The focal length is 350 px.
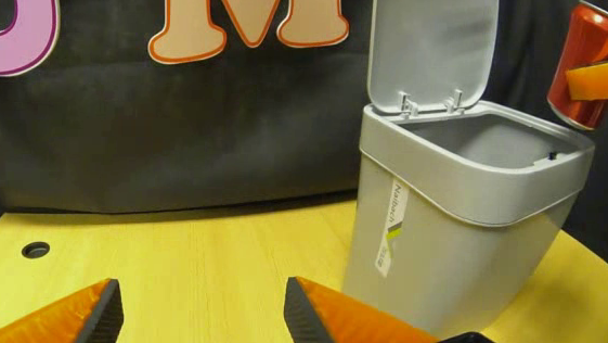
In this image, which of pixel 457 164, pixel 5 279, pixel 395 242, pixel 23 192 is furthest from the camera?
pixel 23 192

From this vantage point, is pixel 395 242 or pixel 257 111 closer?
pixel 395 242

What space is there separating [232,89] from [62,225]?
421 millimetres

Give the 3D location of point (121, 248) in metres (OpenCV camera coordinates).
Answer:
(-0.285, 0.149, 0.494)

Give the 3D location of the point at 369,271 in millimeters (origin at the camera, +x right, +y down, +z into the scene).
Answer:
(76, 122, 362)

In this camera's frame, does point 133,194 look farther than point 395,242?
Yes

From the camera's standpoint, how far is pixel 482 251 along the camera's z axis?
0.226 m

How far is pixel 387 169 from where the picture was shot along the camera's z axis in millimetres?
305

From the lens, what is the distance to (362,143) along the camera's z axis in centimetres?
34.7

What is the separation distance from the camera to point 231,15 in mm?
431

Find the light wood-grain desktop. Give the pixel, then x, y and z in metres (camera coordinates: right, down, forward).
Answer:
(183, 279), at (-0.161, 0.179, 0.454)

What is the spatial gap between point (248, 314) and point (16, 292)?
0.334 meters

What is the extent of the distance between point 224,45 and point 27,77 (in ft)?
0.963

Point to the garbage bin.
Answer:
[454,226]

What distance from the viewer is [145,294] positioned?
41.0 cm

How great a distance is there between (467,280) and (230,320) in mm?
288

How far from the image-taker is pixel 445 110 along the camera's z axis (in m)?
0.377

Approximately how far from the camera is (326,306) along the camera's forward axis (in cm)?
12.6

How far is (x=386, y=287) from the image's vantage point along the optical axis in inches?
12.87
